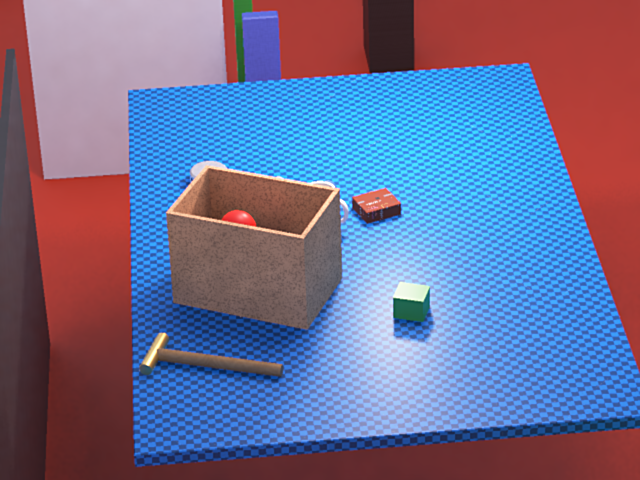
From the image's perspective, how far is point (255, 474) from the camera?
510.5 cm

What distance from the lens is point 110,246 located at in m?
5.983

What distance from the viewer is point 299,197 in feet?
14.393

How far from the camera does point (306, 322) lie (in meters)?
4.302

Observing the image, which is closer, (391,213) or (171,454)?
(171,454)

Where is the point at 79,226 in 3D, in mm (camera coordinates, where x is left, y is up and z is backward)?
(688, 39, -6078)

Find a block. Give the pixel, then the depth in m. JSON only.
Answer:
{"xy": [411, 302], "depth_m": 4.303}

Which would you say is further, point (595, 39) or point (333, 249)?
point (595, 39)

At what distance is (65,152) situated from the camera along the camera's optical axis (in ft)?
20.526

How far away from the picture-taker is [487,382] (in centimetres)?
414.1

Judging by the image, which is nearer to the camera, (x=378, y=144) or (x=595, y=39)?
(x=378, y=144)

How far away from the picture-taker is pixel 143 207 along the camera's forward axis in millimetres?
4730

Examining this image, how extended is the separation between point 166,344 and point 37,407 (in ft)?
2.913

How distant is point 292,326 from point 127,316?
1.441 m

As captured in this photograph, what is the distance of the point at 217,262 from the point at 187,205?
0.145m

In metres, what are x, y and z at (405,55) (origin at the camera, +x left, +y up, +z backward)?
(-0.273, 0.589, -6.776)

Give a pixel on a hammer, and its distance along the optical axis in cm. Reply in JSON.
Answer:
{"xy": [203, 360], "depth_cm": 419.7}

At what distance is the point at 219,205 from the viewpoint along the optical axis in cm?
447.6

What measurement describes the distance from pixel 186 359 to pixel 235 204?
41.1 centimetres
